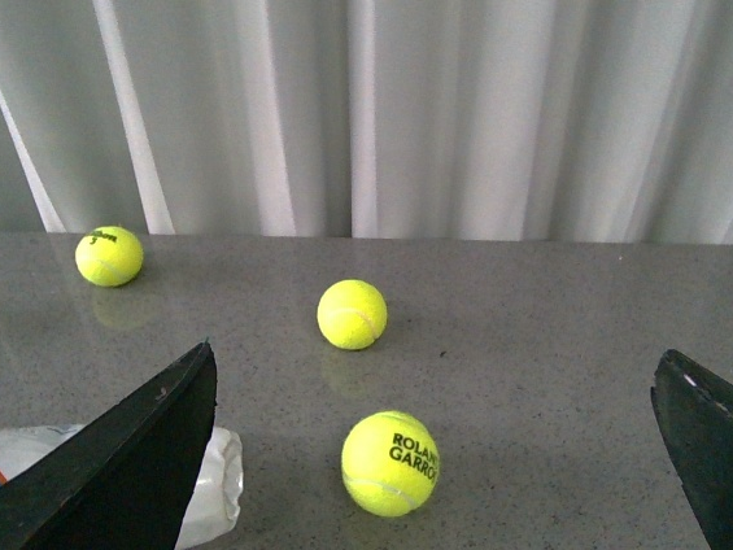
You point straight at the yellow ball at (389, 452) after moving 0.004 meters left and 0.213 meters down.
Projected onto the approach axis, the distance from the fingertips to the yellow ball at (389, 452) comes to 0.145 meters.
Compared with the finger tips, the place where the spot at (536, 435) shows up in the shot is lower.
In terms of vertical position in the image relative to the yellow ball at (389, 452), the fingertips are further up.
